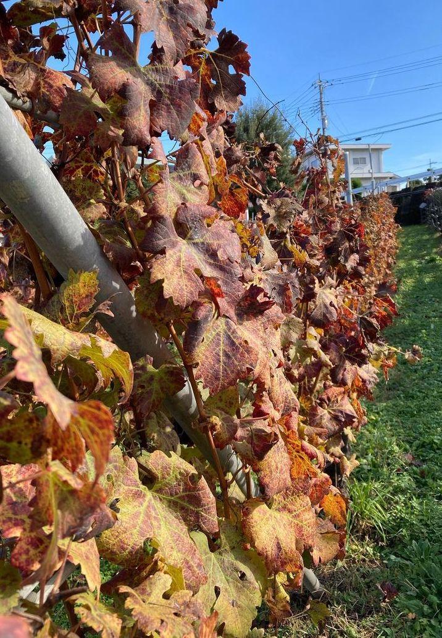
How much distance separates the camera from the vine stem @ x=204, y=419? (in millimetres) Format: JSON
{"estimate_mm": 895}
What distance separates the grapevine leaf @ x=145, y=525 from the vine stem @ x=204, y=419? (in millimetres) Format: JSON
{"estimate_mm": 176}
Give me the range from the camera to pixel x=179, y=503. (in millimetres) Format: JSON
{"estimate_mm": 814}
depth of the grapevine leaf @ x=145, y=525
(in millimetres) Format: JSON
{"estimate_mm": 763}
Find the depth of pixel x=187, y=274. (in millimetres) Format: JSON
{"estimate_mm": 785}
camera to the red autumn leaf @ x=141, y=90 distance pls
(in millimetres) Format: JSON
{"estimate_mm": 781}
